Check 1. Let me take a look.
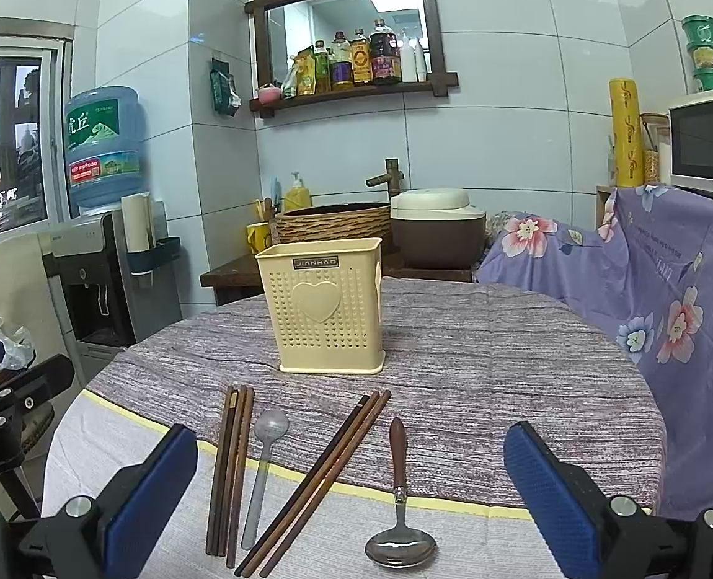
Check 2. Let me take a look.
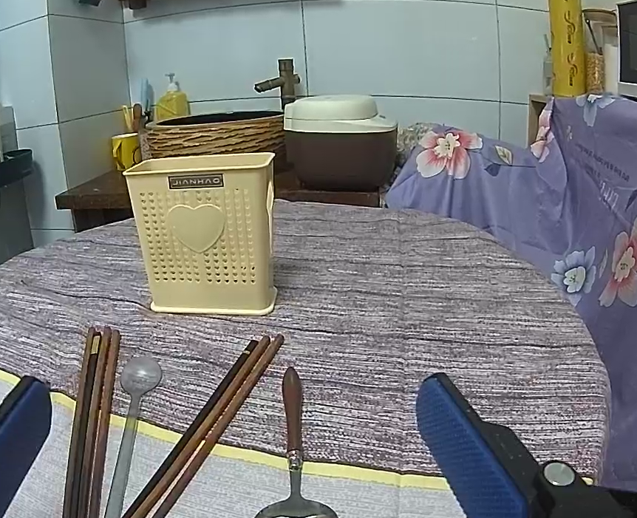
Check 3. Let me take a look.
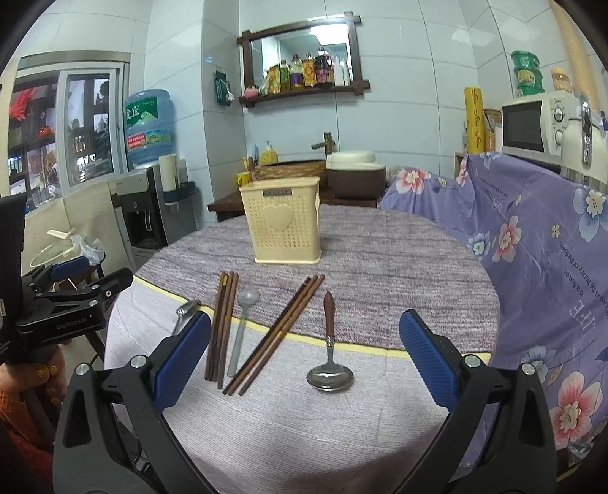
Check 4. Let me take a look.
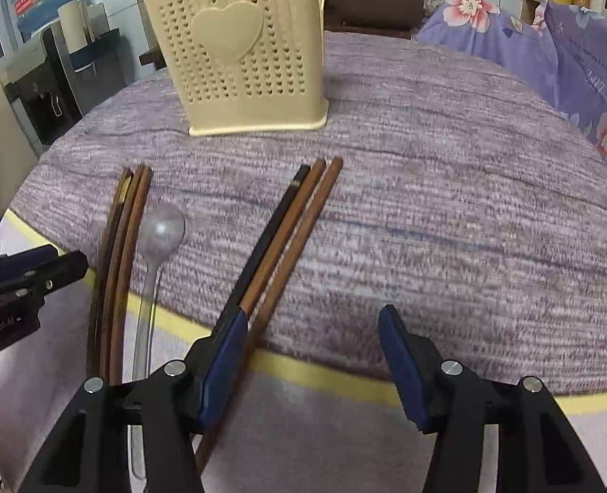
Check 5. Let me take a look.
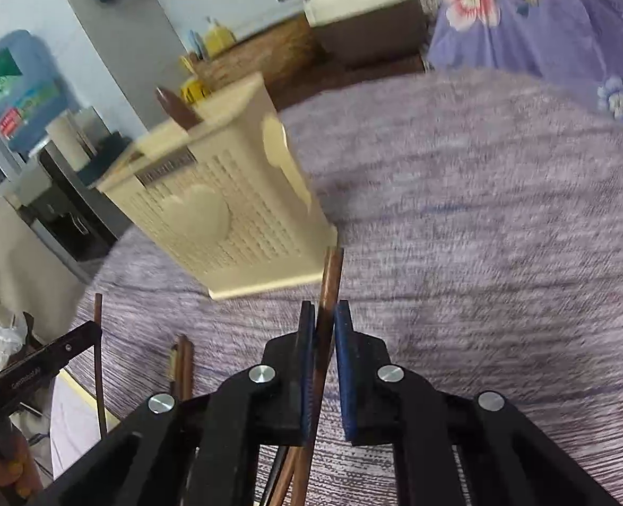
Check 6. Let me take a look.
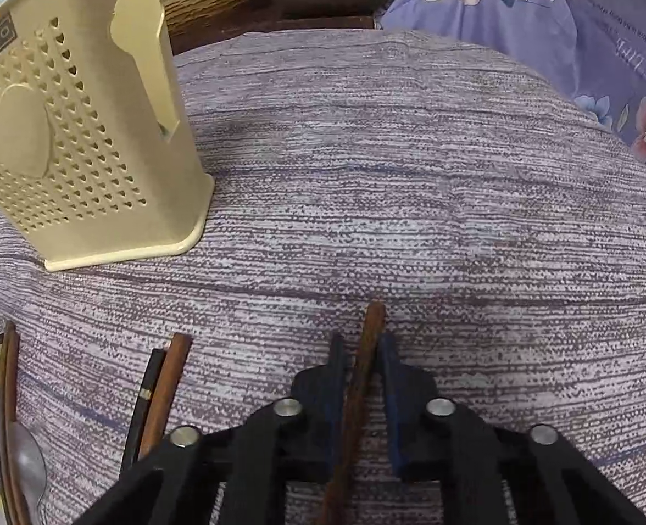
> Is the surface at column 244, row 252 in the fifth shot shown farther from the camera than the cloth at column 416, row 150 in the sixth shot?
Yes.
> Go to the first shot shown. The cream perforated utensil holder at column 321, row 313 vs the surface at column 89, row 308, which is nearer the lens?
cream perforated utensil holder at column 321, row 313
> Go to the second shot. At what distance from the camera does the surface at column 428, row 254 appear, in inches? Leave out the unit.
23.3
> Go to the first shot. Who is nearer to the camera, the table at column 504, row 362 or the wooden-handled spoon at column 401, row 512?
wooden-handled spoon
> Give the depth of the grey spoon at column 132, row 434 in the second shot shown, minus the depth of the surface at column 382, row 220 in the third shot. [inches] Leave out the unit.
-13.6
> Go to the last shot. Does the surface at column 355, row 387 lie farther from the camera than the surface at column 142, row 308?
No.
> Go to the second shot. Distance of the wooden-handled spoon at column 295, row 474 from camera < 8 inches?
No.
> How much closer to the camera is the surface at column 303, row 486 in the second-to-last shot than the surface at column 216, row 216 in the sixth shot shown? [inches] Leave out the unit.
3.3
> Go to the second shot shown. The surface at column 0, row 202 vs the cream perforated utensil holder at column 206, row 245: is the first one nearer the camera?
No.
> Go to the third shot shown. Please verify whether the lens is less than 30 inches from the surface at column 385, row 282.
Yes.
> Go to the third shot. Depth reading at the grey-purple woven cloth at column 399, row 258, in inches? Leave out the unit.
16.9
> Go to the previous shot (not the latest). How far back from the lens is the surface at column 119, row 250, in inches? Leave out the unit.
19.6
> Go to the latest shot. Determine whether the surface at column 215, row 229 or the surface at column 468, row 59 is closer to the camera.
surface at column 215, row 229
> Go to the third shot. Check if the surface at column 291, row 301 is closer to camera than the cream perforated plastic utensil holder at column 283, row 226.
Yes.
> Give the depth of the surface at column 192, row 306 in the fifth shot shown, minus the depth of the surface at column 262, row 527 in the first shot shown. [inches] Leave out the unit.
3.0
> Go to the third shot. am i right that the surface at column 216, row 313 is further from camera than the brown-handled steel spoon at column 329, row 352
Yes.
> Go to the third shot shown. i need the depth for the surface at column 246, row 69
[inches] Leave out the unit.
44.9
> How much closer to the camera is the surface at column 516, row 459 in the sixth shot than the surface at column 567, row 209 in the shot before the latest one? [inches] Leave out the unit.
5.4
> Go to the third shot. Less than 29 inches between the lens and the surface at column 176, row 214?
No.
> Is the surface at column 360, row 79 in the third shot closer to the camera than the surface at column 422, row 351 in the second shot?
No.
